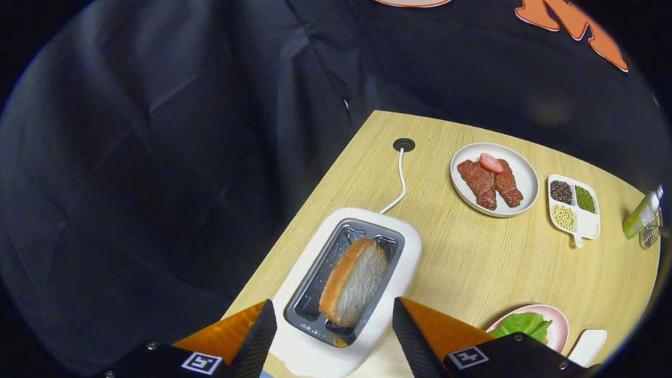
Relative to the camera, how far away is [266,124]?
85.0 centimetres

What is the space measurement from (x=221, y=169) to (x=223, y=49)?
468mm

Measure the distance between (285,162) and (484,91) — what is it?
30.92 inches

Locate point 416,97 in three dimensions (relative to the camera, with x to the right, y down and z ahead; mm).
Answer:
(293, -385, 782)

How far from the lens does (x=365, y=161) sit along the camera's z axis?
581mm

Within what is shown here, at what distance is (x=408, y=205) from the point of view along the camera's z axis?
1.521 feet

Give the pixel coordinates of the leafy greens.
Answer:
[522,325]

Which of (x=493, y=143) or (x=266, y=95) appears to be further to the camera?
(x=266, y=95)

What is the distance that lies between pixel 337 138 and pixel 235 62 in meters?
0.568

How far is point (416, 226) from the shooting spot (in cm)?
42.7

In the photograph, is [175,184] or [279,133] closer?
[175,184]

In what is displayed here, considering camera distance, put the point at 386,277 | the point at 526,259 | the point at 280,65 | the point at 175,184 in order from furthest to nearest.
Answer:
1. the point at 280,65
2. the point at 175,184
3. the point at 526,259
4. the point at 386,277

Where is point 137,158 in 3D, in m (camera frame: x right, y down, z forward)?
(-0.526, -0.107, 0.468)

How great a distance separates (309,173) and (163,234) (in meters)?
0.660

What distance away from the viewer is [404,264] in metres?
0.226

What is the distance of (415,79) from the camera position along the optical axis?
713mm

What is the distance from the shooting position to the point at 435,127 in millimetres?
608

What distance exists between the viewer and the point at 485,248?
0.357m
